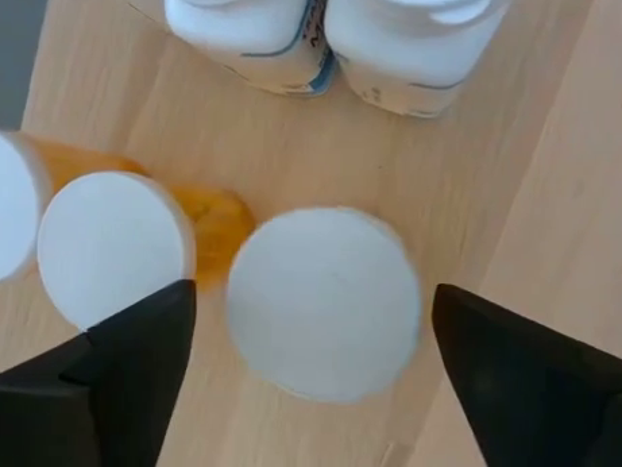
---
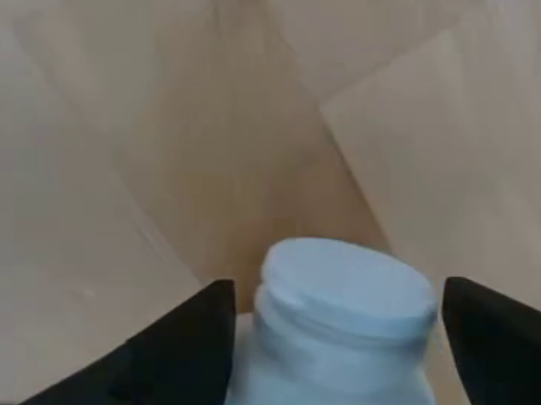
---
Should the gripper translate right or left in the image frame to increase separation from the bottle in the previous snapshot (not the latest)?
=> right
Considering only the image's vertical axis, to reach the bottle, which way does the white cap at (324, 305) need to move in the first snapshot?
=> up
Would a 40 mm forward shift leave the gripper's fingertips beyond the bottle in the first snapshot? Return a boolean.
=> true
